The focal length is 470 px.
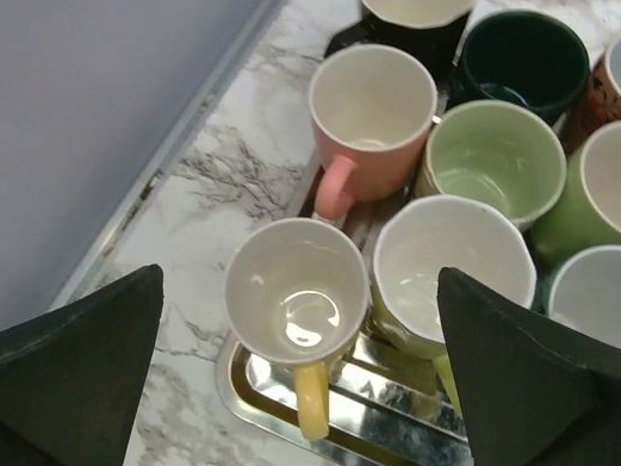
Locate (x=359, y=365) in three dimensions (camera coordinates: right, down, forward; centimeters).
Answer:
(3.5, 9.5, 33.6)

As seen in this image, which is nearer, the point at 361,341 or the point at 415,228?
the point at 415,228

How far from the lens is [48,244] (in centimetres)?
37.4

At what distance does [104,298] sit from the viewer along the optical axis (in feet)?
0.376

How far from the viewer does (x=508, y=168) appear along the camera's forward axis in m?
0.340

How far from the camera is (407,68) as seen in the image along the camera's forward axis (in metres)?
0.303

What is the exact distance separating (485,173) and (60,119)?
323 millimetres

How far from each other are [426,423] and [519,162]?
19.3 cm

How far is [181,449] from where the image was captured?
32.5cm

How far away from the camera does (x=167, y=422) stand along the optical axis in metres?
0.331

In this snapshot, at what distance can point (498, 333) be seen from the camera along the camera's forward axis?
99mm

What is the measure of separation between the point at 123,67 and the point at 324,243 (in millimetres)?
232

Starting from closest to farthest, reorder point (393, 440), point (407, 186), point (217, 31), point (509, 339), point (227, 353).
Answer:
point (509, 339)
point (393, 440)
point (227, 353)
point (407, 186)
point (217, 31)

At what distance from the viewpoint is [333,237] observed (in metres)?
0.270

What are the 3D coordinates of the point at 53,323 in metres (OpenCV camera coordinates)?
(-0.054, 0.019, 0.099)

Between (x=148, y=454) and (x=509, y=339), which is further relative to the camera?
(x=148, y=454)

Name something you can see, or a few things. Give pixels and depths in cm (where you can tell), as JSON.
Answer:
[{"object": "yellow handle", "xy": [312, 402], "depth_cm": 23.9}, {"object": "tray", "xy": [289, 404]}]

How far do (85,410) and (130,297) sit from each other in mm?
32
